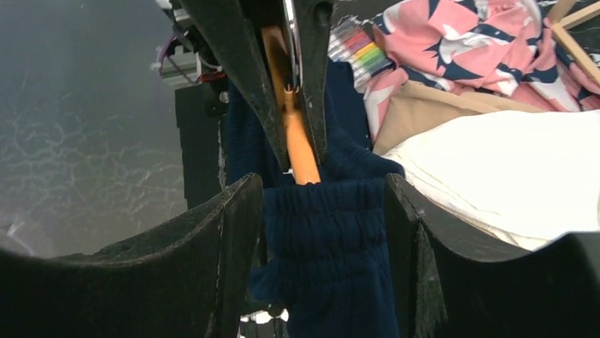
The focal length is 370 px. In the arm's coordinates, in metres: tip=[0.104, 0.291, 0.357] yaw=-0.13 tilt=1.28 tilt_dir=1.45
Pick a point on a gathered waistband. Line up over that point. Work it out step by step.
Gathered waistband: at (328, 252)
Going straight down, the gripper lands at: (323, 187)
Gap right in the picture ≈ 0.002 m
Gap up in the picture ≈ -0.026 m
Picture right, in the arm's axes = (cos(yaw), sin(yaw)) = (cos(-0.13), sin(-0.13)) = (0.992, -0.130)
Picture up, in the arm's axes = (-sin(yaw), cos(yaw)) = (0.130, 0.992)
Move = gap right × picture right + gap up × picture up = 0.002 × (0.992, -0.130) + (-0.026) × (0.130, 0.992) = (-0.001, -0.026) m
Goal = tip + move = (0.104, 0.291) + (-0.001, -0.026) = (0.103, 0.265) m
Distance to move = √((-0.001)² + (-0.026)²) = 0.026 m
Lined up to begin with (within 0.02 m)? 0.026 ≥ 0.02, so no
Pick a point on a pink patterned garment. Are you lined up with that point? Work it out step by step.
Pink patterned garment: at (465, 21)
Going straight down, the gripper lands at: (323, 187)
Gap right in the picture ≈ 0.177 m
Gap up in the picture ≈ 0.304 m
Picture right, in the arm's axes = (cos(yaw), sin(yaw)) = (cos(-0.13), sin(-0.13)) = (0.992, -0.130)
Picture up, in the arm's axes = (-sin(yaw), cos(yaw)) = (0.130, 0.992)
Move = gap right × picture right + gap up × picture up = 0.177 × (0.992, -0.130) + 0.304 × (0.130, 0.992) = (0.215, 0.279) m
Goal = tip + move = (0.104, 0.291) + (0.215, 0.279) = (0.319, 0.570) m
Distance to move = √(0.215² + 0.279²) = 0.352 m
Lined up (within 0.02 m)? 0.352 ≥ 0.02, so no
